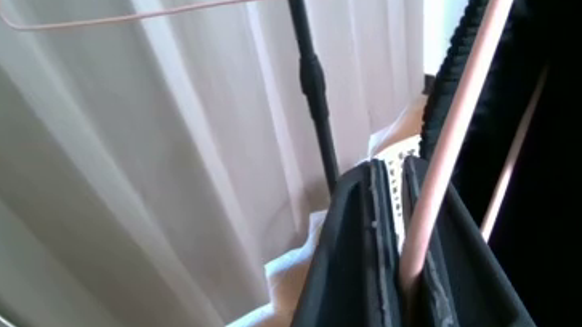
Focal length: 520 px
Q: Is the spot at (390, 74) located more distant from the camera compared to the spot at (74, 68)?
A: yes
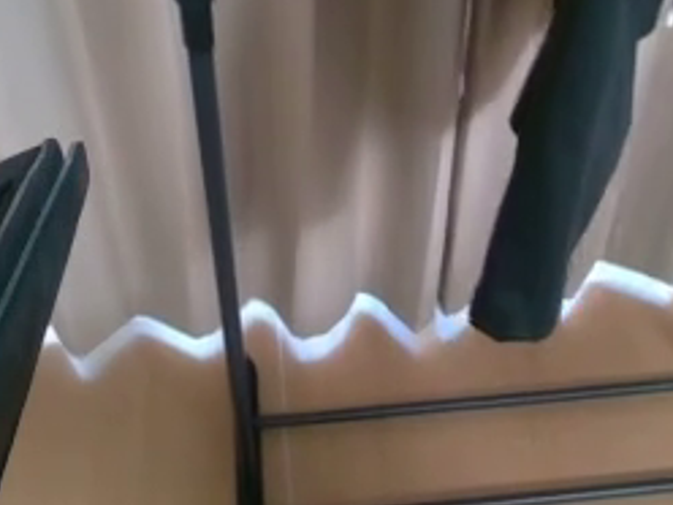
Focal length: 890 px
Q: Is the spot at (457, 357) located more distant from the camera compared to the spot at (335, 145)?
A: yes
